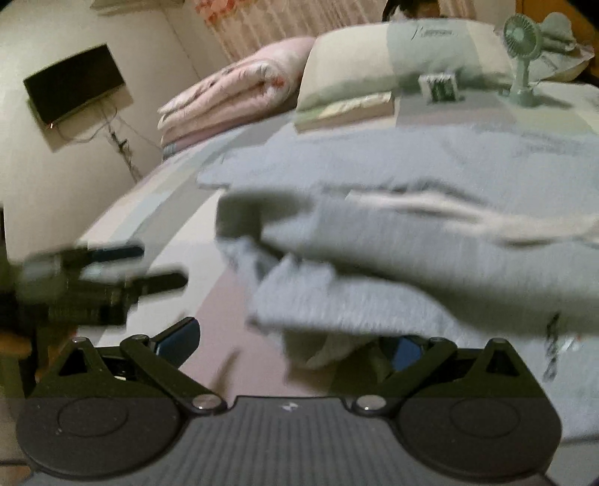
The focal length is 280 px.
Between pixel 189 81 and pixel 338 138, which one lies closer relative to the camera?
pixel 338 138

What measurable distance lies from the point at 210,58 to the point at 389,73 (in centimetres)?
254.2

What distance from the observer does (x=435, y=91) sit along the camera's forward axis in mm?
473

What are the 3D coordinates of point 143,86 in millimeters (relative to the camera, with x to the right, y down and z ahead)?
(-1195, -1403, 1736)

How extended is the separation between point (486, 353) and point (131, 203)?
1105 millimetres

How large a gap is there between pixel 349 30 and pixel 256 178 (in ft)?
2.118

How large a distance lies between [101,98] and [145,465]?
2260 mm

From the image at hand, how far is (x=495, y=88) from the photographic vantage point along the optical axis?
43.2 cm

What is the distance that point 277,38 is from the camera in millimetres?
1938

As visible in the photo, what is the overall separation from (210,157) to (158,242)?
17.68 inches

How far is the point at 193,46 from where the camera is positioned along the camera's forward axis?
2097mm

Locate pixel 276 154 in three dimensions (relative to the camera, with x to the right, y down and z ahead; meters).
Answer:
(-0.028, -0.223, 0.571)

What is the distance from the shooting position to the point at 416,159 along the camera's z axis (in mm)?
328

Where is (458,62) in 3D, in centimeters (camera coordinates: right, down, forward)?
(41.2, -47.6, 46.0)

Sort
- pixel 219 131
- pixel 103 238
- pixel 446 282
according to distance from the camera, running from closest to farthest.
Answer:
pixel 446 282 → pixel 103 238 → pixel 219 131

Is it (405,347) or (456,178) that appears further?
(456,178)

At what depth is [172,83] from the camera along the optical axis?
1969 millimetres

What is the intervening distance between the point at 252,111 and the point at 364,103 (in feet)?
1.938

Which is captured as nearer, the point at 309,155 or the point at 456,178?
the point at 456,178

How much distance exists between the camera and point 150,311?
33.8 centimetres

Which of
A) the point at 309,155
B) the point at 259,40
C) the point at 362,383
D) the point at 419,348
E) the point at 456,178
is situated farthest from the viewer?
the point at 259,40

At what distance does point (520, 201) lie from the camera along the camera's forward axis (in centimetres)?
20.8

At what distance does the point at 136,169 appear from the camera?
177.0cm
